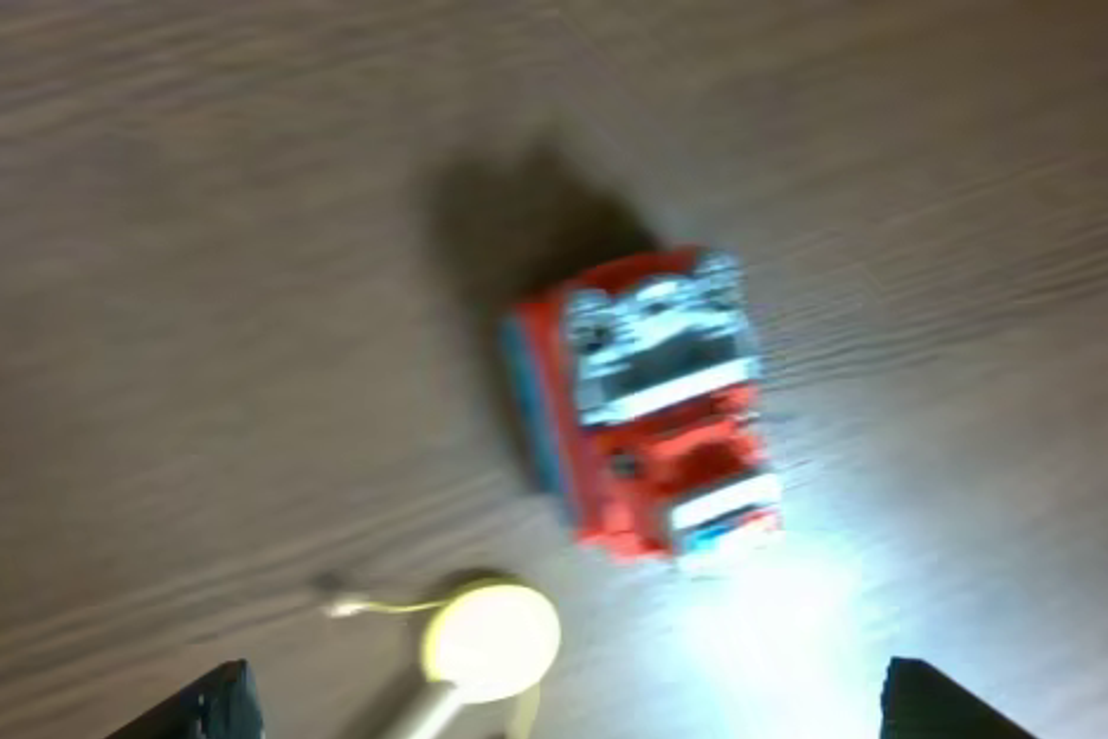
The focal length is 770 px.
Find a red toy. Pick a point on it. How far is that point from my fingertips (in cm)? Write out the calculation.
Where the fingertips would meet: pixel (550, 706), depth ≈ 9.5 cm
Red toy: pixel (630, 344), depth ≈ 22.5 cm
Ahead = object depth − fingertip depth = 22.5 − 9.5 = 13.0 cm
Right of the fingertips ≈ 2.3 cm
Down from the fingertips ≈ -5.8 cm
Total distance = √(ahead² + right² + down²) = √(13.0² + 2.3² + (-5.8)²) = 14.4 cm
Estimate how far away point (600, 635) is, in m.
0.323
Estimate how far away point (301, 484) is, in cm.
26.8
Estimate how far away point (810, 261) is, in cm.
30.1
